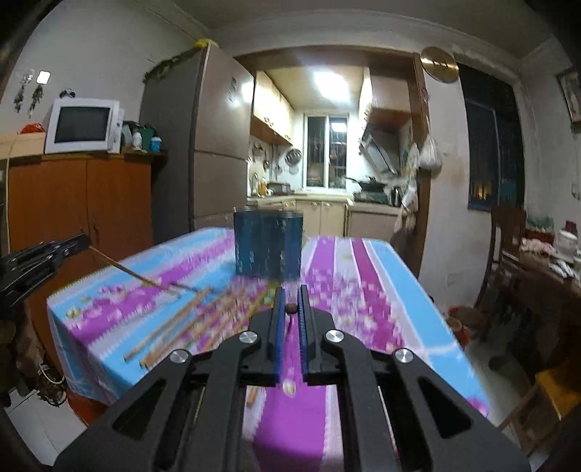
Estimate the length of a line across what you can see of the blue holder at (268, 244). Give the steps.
Actual size ≈ 14.1 cm
Edge pixels: (234, 240), (302, 246)
Apparent size = √((302 - 234)² + (246 - 240)²) = 68 px
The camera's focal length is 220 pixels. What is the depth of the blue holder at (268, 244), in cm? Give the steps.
Distance = focal length · actual size / apparent size = 220 · 14.1 / 68 = 45.6 cm
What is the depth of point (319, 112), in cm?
342.8
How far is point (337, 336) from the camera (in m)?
0.075
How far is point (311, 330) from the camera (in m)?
0.081
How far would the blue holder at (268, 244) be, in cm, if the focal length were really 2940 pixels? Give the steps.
Distance = focal length · actual size / apparent size = 2940 · 14.1 / 68 = 609.6 cm
